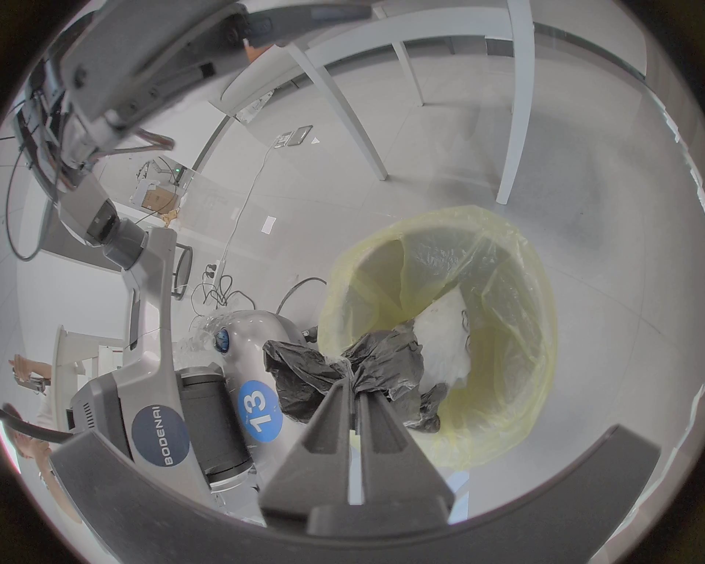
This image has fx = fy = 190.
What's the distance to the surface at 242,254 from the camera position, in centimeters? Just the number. 82.2
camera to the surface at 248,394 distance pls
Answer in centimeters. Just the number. 25.2
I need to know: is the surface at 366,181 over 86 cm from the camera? Nope.
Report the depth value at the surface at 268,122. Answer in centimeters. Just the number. 117.7
